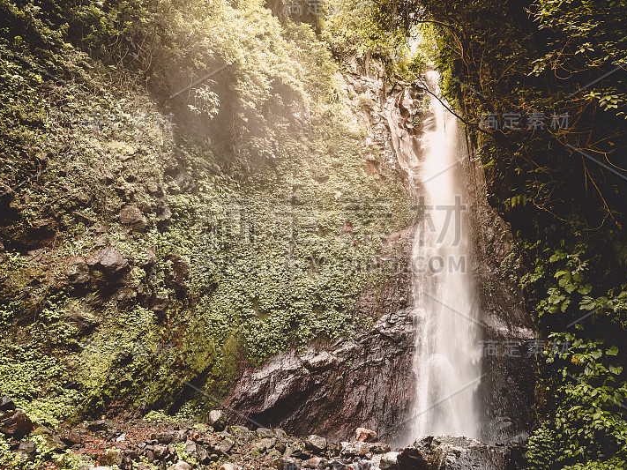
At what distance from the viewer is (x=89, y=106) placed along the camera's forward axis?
689 cm

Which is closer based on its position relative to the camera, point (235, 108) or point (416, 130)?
point (235, 108)

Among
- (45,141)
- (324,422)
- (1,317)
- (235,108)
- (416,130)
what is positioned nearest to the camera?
(1,317)

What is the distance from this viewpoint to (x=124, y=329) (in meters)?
6.21

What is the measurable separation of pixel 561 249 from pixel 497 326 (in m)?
5.15

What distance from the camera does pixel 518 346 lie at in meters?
8.13

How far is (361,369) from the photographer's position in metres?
8.21

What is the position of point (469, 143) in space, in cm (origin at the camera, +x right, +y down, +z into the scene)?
(381, -223, 764)

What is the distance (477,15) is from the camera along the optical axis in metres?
5.61

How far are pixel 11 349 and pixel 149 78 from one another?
6.41 metres

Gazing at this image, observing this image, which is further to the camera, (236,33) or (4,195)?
(236,33)

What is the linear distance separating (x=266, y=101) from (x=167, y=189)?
4614 mm

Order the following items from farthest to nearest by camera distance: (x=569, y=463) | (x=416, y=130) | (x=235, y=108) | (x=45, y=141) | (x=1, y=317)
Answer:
(x=416, y=130) → (x=235, y=108) → (x=45, y=141) → (x=1, y=317) → (x=569, y=463)

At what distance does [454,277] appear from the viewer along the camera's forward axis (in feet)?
32.4

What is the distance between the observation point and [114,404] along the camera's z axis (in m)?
5.75

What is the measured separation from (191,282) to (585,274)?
7.29 meters

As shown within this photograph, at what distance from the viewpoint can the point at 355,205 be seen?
10.8 metres

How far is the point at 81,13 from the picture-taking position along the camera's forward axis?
6944 mm

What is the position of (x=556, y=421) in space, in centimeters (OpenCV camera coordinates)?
(309, 237, 394)

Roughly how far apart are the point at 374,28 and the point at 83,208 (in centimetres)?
728

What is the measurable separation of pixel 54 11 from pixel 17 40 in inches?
46.3

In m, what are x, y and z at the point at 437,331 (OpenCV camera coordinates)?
(3.56, 2.74, 9.00)

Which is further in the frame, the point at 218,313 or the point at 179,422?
the point at 218,313
